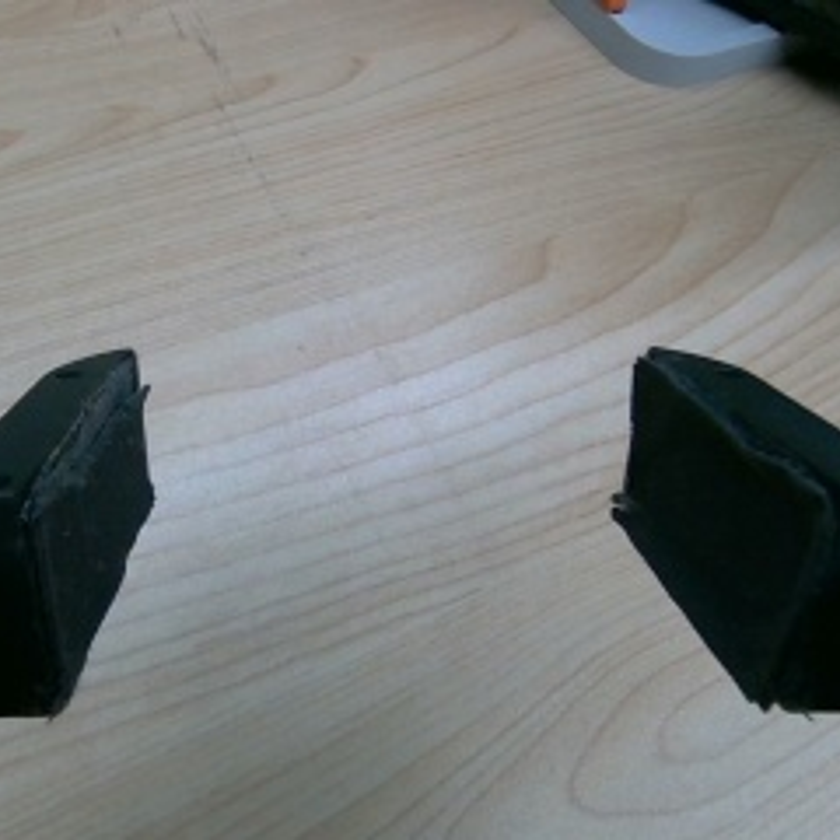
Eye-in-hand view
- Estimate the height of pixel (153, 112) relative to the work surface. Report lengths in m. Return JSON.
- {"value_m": 0.000}
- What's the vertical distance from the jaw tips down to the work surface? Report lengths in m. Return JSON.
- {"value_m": 0.070}
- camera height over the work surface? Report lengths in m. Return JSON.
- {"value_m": 0.160}
